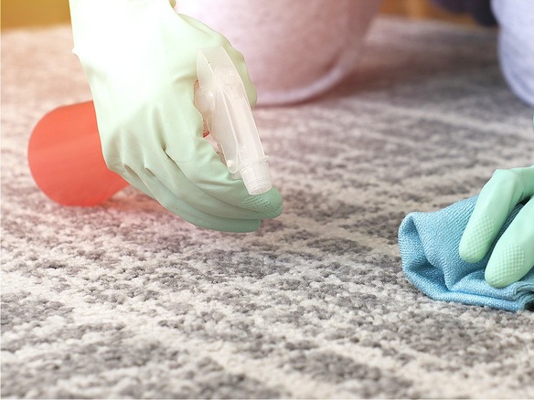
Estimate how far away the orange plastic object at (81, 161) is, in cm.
109.1
